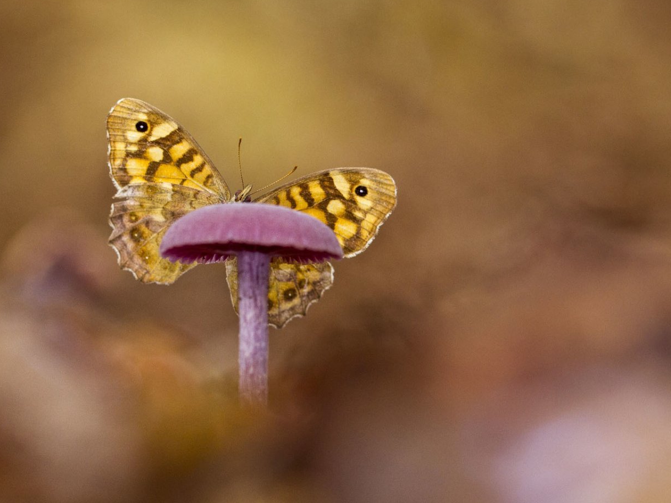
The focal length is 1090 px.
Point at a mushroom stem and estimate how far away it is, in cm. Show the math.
Position in the image: (254, 327)
Edges: (253, 252), (255, 405)
Size in the image = sqrt((255 - 253)**2 + (405 - 252)**2) = 153 px
Actual size ~ 2.3 cm
Distance = focal length * actual size / size in the image = 1090 * 2.3 / 153 = 16.4 cm
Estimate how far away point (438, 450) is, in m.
0.104
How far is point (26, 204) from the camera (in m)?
0.215
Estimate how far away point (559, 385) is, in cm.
10.7
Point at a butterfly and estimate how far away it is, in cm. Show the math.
Position in the image: (197, 182)
Edges: (112, 176), (370, 241)
Size in the image = sqrt((370 - 112)**2 + (241 - 176)**2) = 266 px
Actual size ~ 4.2 cm
Distance = focal length * actual size / size in the image = 1090 * 4.2 / 266 = 17.2 cm
